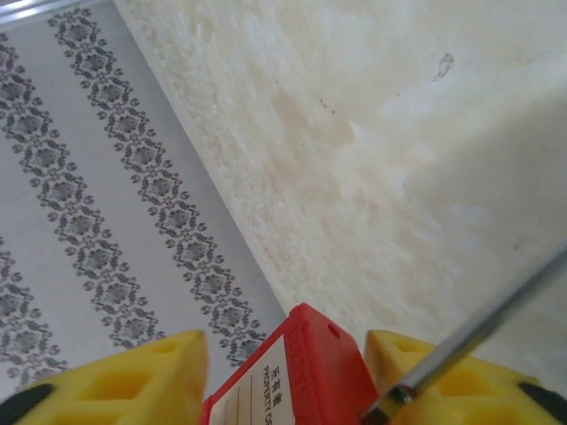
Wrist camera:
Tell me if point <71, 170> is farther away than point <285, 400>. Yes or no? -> Yes
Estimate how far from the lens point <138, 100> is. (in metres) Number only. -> 0.581
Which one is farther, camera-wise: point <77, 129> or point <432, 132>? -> point <77, 129>
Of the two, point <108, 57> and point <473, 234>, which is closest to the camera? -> point <473, 234>
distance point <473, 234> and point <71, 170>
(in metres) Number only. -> 0.597
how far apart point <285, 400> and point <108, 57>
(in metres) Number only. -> 0.663
